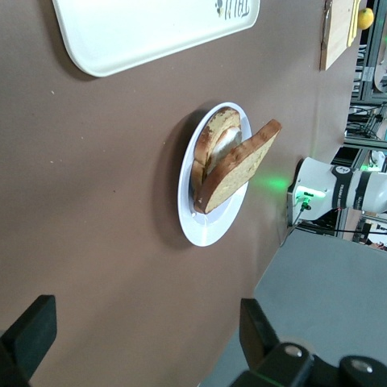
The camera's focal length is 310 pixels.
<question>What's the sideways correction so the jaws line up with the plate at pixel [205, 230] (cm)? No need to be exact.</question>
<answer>Right: 7 cm.</answer>
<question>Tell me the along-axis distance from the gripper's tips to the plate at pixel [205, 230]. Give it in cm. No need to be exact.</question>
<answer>33 cm.</answer>
